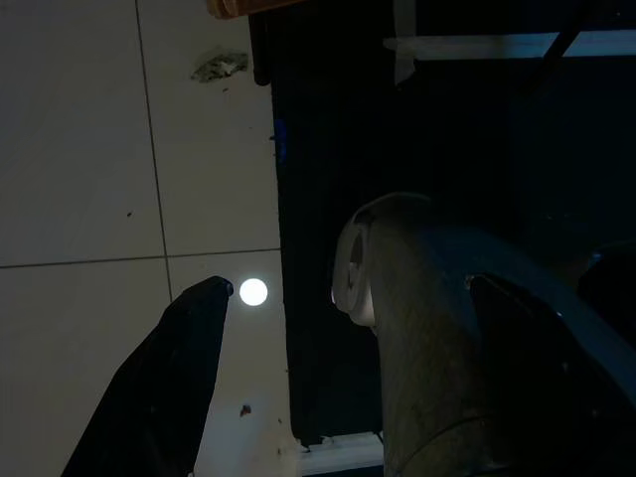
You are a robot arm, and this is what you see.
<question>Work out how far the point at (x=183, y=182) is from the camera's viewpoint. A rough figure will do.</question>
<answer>~67 centimeters</answer>
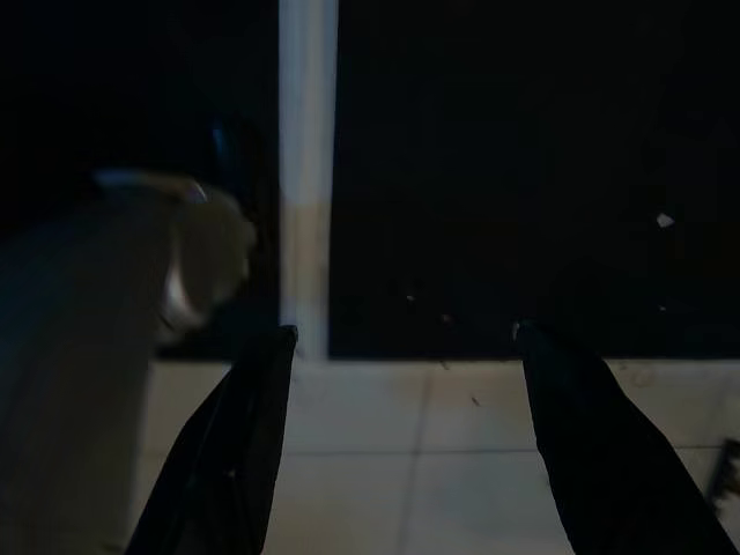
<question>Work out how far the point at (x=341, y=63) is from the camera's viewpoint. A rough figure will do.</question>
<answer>~59 centimeters</answer>
